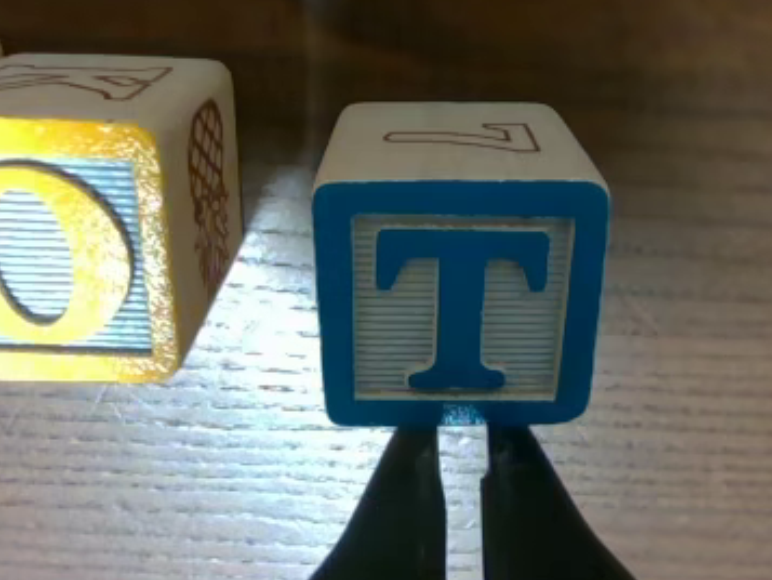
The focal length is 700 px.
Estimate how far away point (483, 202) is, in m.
0.069
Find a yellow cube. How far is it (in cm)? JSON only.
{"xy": [44, 172], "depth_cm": 6.7}
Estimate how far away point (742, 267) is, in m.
0.108
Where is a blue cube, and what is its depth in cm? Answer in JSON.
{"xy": [461, 193], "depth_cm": 6.9}
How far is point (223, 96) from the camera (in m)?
0.089
